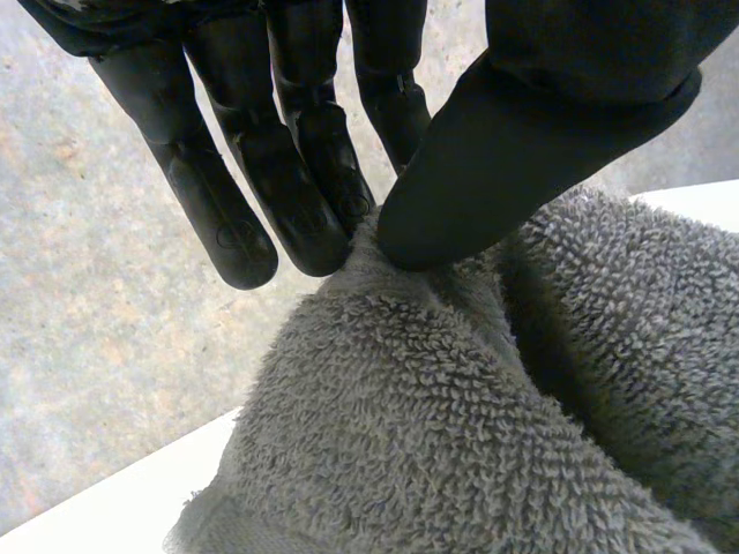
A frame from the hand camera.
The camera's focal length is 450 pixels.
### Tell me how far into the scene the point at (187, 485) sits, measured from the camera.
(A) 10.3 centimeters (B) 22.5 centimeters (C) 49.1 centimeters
C

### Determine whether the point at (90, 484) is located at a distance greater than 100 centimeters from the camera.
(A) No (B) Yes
A

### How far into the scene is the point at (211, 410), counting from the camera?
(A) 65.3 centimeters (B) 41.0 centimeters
A

